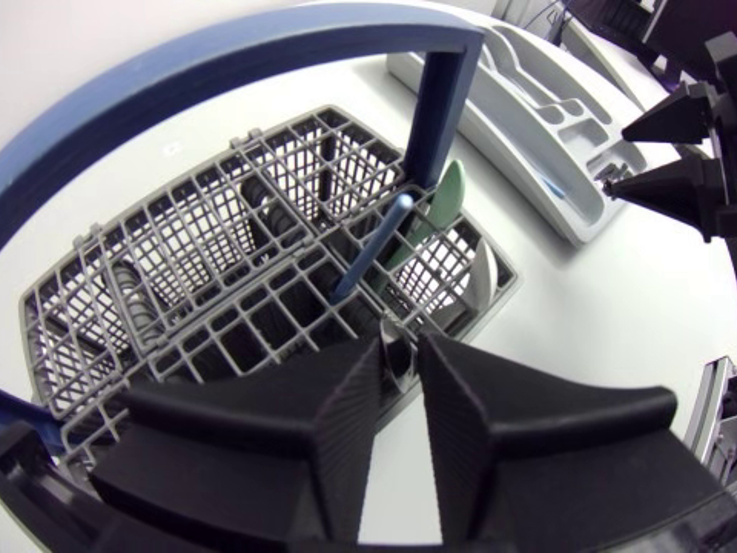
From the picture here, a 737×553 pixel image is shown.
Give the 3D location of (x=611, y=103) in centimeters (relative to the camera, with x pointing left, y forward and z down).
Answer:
(-48.8, 51.2, -34.5)

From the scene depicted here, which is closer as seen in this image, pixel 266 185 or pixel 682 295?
pixel 266 185

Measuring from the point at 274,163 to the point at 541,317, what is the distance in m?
0.248

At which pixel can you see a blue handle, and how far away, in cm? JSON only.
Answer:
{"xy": [446, 114], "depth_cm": 12.2}

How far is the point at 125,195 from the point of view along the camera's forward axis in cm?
27.8

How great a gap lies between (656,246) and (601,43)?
0.873m

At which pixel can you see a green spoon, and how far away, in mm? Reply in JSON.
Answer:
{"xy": [446, 201], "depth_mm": 150}

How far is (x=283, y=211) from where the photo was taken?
0.504 ft

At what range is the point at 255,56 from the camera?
52mm

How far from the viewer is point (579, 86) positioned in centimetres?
41.5

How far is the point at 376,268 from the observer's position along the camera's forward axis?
143 millimetres

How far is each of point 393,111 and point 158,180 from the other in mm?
271

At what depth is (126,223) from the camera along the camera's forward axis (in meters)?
0.139

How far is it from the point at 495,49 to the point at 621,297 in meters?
0.421

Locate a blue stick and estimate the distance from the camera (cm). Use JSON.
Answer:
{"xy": [375, 246], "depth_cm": 9.5}

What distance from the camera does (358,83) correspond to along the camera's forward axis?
1.285 ft

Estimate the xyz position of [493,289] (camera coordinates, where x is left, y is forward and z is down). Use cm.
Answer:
(-4.8, 12.7, 0.5)

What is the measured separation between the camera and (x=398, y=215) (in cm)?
7.9

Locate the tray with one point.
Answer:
(539, 114)

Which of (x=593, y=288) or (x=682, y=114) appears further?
(x=593, y=288)

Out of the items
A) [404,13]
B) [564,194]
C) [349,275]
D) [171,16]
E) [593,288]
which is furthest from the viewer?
[171,16]
